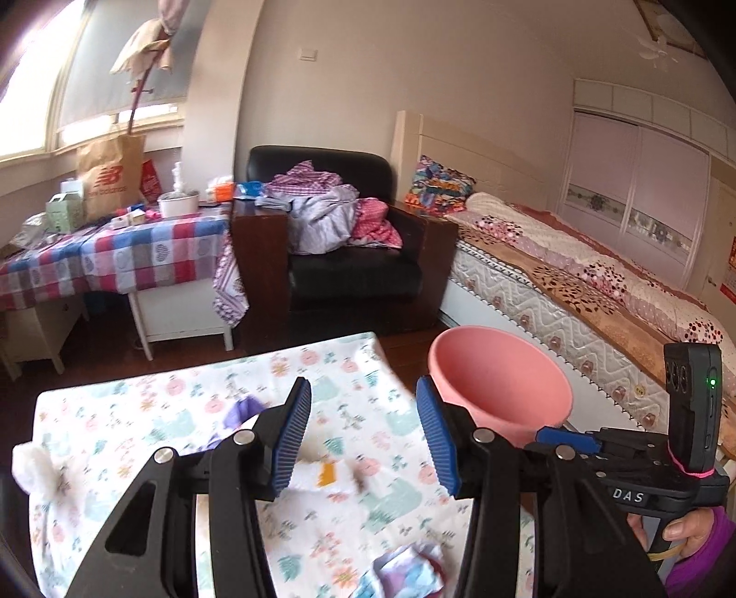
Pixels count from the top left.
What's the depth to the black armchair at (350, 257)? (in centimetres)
108.5 centimetres from the camera.
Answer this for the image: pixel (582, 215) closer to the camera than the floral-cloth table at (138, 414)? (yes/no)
No
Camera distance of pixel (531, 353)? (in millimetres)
Roughly 415 millimetres.
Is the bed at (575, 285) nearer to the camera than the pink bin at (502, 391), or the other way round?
The pink bin is closest.
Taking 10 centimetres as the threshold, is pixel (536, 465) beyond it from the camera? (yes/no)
No
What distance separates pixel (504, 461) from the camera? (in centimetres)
Maybe 6.3 centimetres.
